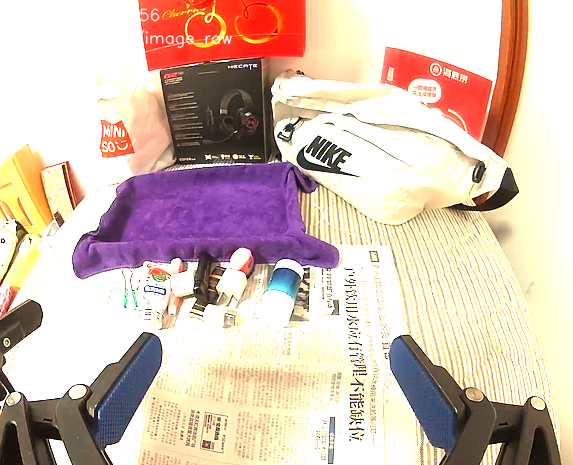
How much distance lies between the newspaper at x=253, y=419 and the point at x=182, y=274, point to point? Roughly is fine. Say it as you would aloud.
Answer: nineteen centimetres
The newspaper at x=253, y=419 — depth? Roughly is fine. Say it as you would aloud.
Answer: twenty centimetres
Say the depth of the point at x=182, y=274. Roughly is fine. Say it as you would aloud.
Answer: thirty centimetres
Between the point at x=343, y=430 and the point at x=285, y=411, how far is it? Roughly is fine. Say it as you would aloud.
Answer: six centimetres
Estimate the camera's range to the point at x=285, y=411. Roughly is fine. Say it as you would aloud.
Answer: twenty-one centimetres
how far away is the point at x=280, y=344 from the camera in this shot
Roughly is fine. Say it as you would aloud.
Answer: twenty-seven centimetres
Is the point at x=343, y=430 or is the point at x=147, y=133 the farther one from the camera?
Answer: the point at x=147, y=133
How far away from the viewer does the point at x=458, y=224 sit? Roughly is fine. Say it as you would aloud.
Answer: forty-three centimetres
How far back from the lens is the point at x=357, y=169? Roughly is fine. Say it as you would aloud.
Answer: forty centimetres
